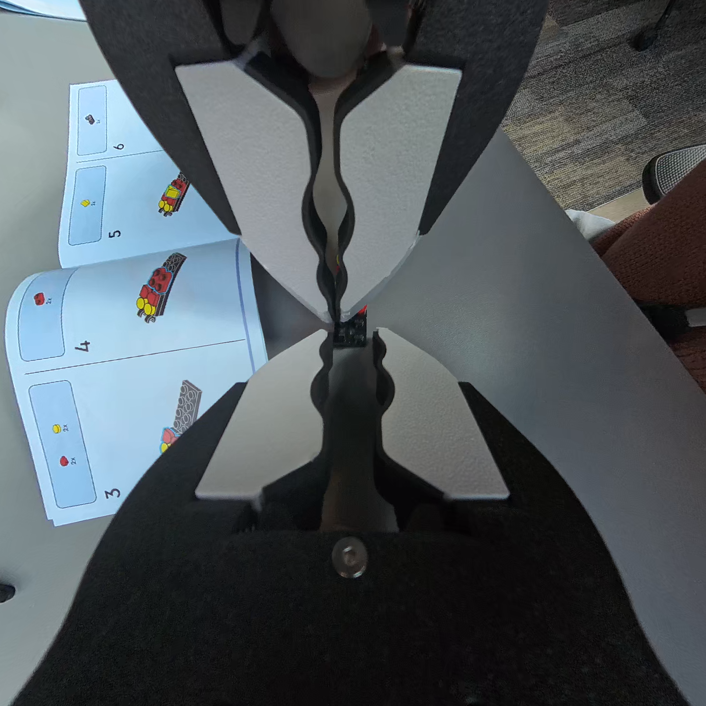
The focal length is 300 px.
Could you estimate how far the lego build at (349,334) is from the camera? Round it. 15 centimeters
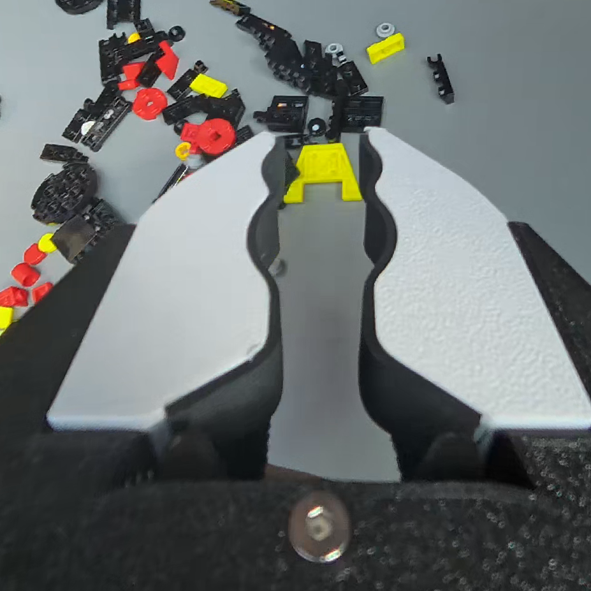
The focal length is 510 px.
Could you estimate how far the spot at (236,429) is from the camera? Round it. 8 centimeters
